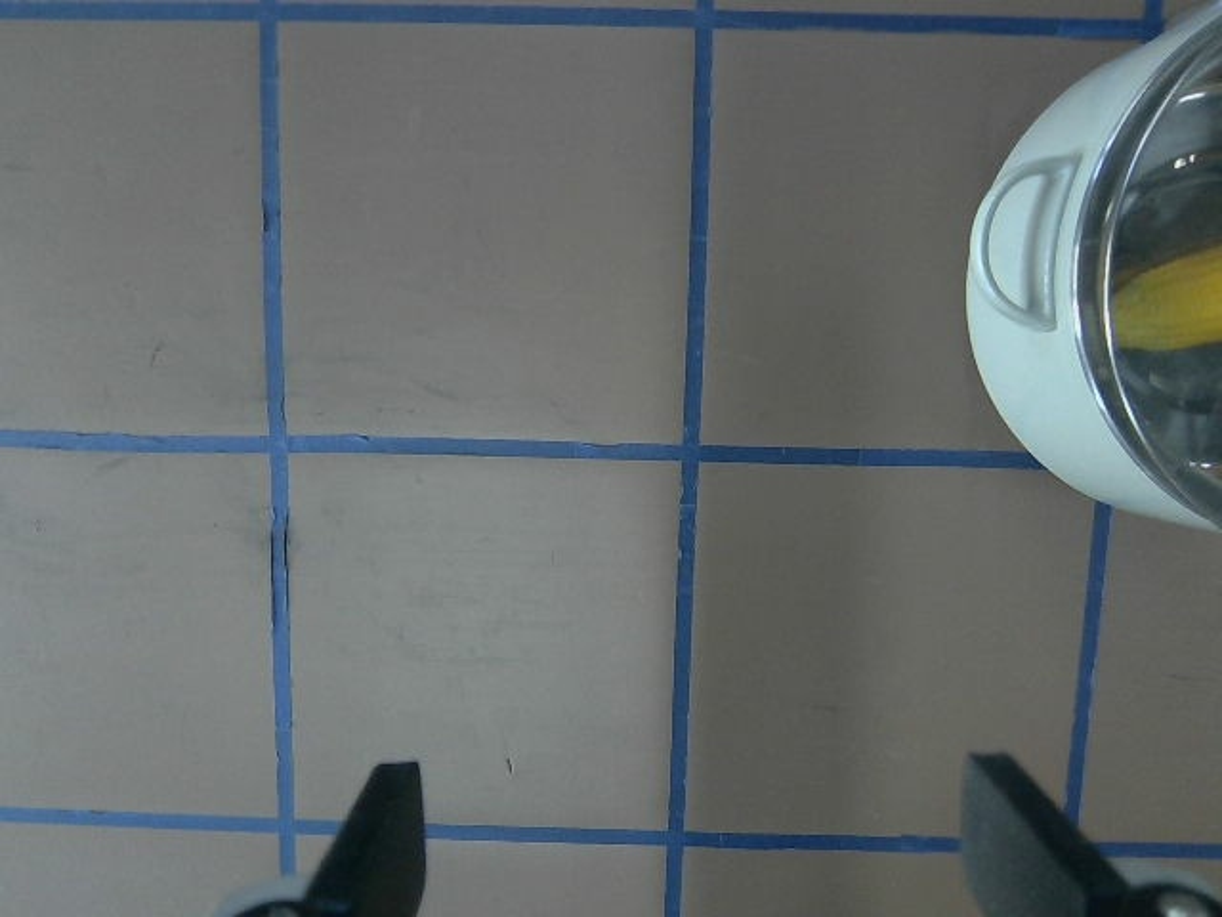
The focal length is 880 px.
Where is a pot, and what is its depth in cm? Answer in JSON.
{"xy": [1032, 362], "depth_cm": 41.1}
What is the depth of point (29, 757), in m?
0.543
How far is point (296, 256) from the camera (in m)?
0.502
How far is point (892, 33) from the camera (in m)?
0.480
